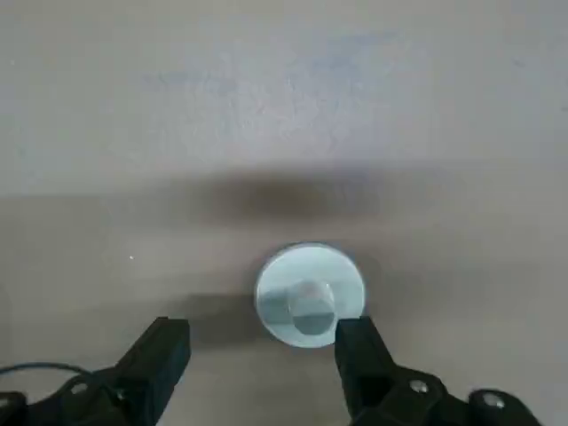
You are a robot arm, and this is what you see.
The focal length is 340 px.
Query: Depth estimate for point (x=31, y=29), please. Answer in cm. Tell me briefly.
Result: Close to 17.0 cm.
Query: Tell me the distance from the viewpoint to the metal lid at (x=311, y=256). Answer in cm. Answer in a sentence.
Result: Its depth is about 18.5 cm.
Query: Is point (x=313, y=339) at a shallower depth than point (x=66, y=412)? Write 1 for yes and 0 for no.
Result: 0
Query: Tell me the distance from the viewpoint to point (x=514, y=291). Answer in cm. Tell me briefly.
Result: Roughly 19.6 cm.
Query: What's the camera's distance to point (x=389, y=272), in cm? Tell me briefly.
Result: About 19.4 cm from the camera.
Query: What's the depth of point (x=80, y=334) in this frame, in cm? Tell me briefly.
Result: Roughly 19.9 cm from the viewpoint.
